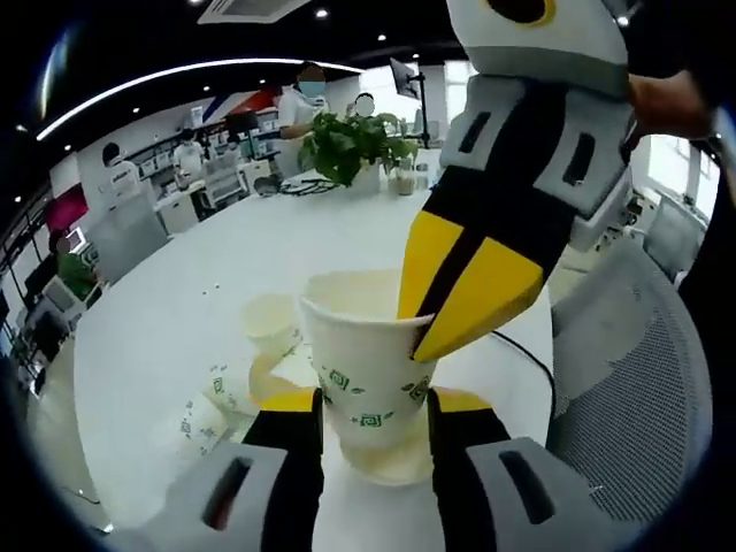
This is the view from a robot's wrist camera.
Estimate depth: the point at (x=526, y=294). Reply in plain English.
The depth at the point at (x=526, y=294) is 6.0cm.
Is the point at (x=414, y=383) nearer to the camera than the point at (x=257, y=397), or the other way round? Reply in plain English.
From the camera's viewpoint, the closer of the point at (x=257, y=397) and the point at (x=414, y=383) is the point at (x=414, y=383).
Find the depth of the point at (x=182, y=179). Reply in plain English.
From the look of it, the point at (x=182, y=179) is 269.4cm from the camera.
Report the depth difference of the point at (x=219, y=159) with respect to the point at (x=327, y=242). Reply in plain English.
The depth gap between the point at (x=327, y=242) and the farther point at (x=219, y=159) is 169.9cm.
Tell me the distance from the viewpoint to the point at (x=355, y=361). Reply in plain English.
Along the camera's viewing axis, the point at (x=355, y=361) is 8.4cm out.
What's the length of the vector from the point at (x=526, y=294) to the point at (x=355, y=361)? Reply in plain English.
The distance from the point at (x=526, y=294) to the point at (x=355, y=361) is 6.1cm.
